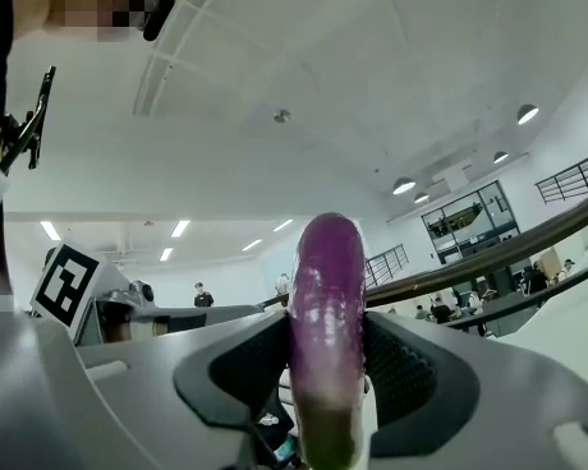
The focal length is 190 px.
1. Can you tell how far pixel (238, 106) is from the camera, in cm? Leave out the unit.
215.3
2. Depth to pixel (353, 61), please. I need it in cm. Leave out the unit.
190.4
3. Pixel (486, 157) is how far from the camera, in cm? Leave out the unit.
390.5
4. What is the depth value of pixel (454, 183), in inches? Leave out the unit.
179.7
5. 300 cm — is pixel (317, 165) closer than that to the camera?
No
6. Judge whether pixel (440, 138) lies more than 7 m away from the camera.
No
